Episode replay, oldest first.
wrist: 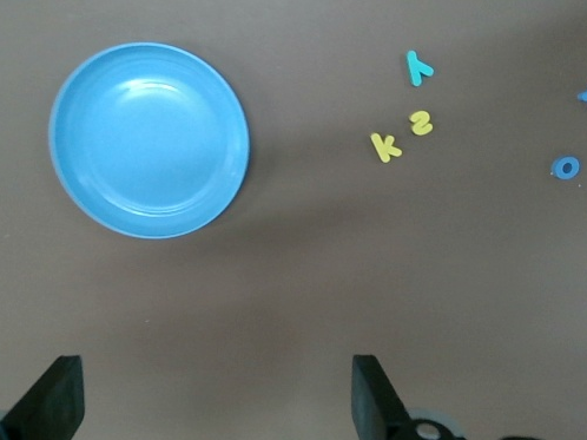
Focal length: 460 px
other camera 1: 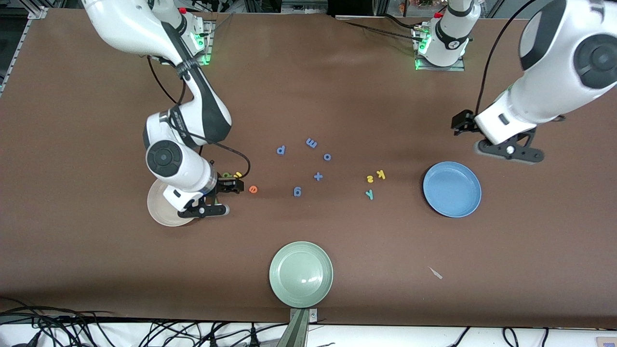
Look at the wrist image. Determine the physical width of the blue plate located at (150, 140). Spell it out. Twenty centimetres.
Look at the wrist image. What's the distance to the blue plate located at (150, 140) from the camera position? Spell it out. Forty-seven centimetres.
